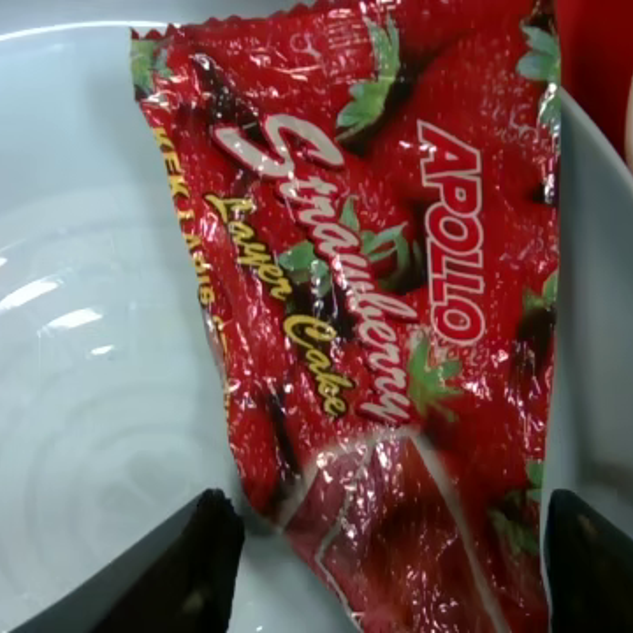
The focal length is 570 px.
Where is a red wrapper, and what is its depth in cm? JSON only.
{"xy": [354, 116], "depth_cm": 7.8}
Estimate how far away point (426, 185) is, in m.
0.080
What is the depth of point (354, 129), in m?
0.078
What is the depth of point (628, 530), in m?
0.106
